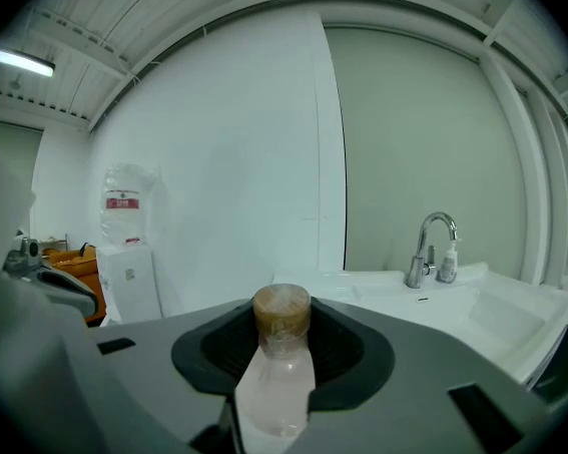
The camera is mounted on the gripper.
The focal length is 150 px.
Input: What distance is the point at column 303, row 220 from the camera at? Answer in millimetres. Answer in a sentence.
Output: The camera sees the point at column 303, row 220 at a depth of 552 mm.
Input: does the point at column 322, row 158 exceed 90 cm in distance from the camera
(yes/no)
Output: no
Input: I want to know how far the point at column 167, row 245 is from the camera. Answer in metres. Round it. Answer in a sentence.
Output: Relative to the camera, the point at column 167, row 245 sits at a depth of 0.73 m.
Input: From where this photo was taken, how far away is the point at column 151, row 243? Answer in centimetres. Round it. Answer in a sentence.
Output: Looking through the camera, the point at column 151, row 243 is about 77 cm away.
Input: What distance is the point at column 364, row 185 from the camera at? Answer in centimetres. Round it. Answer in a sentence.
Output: Seen from the camera, the point at column 364, row 185 lies at a depth of 62 cm.
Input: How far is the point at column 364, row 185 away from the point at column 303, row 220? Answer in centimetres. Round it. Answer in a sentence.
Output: The vector from the point at column 364, row 185 to the point at column 303, row 220 has a length of 34 cm.
